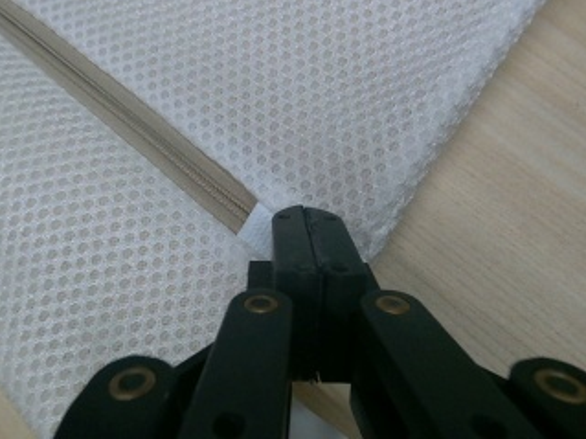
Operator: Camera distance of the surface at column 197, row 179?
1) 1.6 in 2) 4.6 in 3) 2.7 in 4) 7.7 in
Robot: 2
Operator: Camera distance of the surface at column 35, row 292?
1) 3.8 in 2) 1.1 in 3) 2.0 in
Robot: 1
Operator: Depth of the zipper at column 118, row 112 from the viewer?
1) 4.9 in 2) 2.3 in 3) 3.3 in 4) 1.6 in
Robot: 1
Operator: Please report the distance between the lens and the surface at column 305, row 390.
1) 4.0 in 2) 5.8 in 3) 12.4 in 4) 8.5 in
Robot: 1
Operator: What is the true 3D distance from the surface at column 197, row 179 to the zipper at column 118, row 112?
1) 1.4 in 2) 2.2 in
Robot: 1
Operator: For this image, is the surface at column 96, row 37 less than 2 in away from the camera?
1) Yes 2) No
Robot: 2
